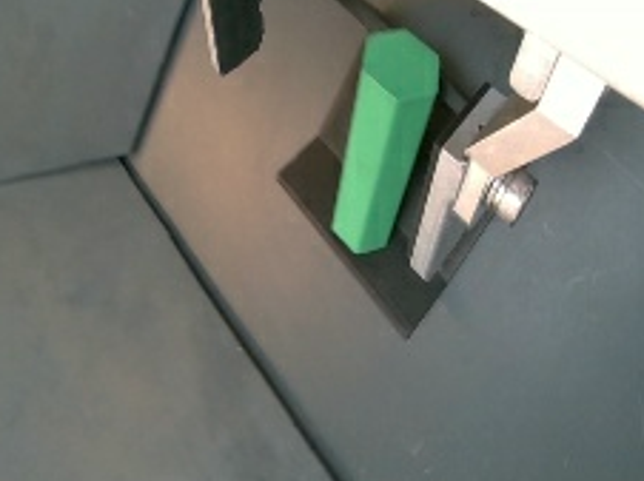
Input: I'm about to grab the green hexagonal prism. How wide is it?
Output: Looks like 0.035m.
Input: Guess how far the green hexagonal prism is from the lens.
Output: It's roughly 0.207m from the lens.
